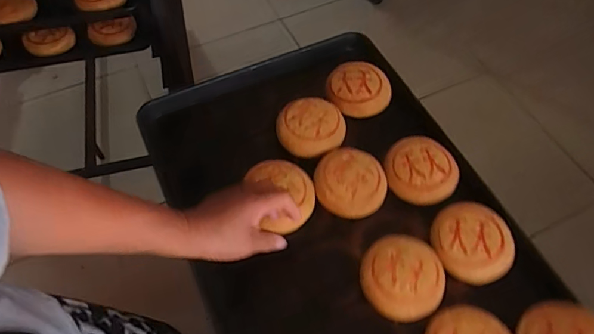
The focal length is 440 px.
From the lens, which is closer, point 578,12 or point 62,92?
point 62,92

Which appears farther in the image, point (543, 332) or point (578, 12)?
point (578, 12)

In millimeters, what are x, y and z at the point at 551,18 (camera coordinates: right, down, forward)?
(1113, -647, 1930)

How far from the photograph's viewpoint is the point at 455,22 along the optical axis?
186.8 centimetres

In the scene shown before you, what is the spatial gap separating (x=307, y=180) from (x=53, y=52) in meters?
0.694

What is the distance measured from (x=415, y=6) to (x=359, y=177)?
1497 mm

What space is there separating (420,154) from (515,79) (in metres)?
1.330

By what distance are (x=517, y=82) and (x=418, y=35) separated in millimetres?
424

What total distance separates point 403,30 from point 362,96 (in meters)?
1.290

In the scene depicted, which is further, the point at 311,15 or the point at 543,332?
the point at 311,15

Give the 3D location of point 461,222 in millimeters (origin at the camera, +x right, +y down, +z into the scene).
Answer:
(213, 72, 574)

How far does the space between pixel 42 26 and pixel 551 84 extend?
170.3cm

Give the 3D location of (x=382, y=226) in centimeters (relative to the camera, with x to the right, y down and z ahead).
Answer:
(11.8, 8.2, 61.1)

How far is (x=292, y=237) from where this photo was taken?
1.977ft

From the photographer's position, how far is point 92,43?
3.097 ft

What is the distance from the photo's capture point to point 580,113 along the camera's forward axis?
1649mm

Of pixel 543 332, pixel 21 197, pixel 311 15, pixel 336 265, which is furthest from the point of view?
pixel 311 15

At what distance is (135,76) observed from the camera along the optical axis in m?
1.695

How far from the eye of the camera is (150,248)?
16.47 inches

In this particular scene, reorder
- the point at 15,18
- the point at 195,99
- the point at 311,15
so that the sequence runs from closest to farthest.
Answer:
the point at 195,99, the point at 15,18, the point at 311,15

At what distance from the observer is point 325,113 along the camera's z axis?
65.6cm

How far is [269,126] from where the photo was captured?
2.486 ft

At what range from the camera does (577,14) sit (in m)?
1.916
